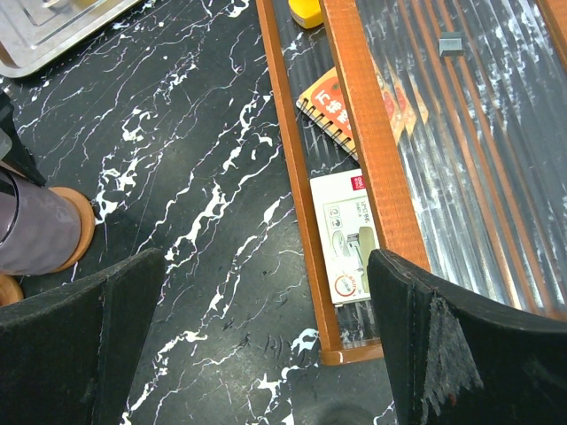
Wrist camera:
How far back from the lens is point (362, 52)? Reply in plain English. 19.9 centimetres from the camera.
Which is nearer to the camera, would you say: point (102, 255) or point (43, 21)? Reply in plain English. Point (102, 255) is nearer.
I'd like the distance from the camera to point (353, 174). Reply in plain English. 30.6 centimetres.
